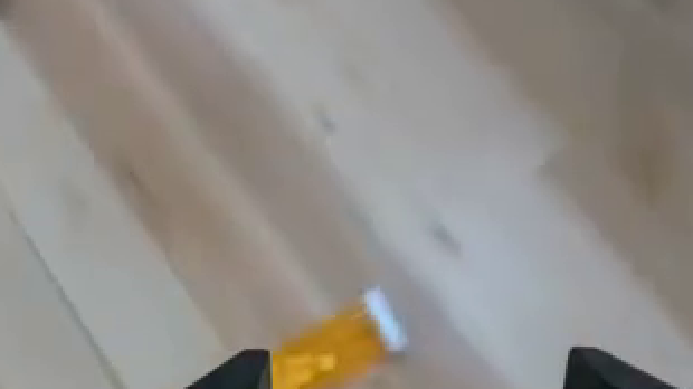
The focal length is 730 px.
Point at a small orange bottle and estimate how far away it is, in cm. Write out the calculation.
Position in the image: (340, 349)
Endpoints: (313, 328), (347, 381)
Size in pixels = √((347 - 313)² + (381 - 328)²) = 63 px
Physical size ≈ 2.6 cm
Depth = focal length · physical size / size in pixels = 730 · 2.6 / 63 = 30.1 cm
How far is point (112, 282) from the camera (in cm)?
31.7
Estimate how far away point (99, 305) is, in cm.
31.4
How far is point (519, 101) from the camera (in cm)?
33.0
